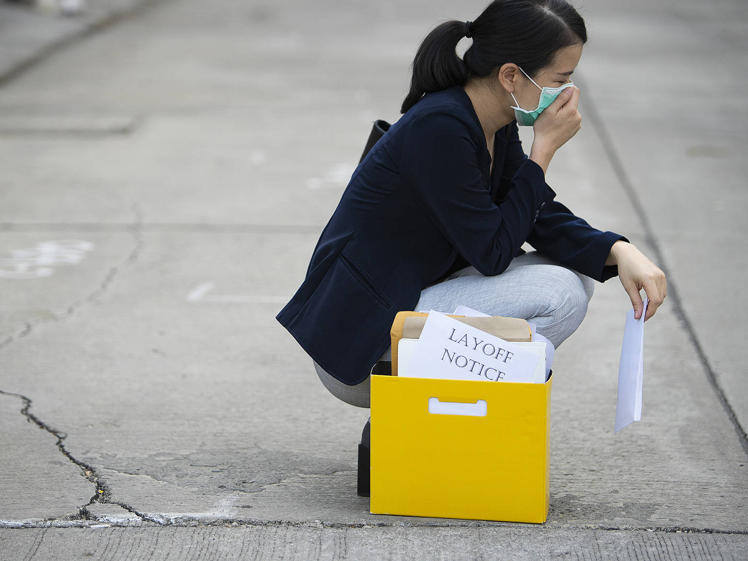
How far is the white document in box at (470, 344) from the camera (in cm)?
430.5
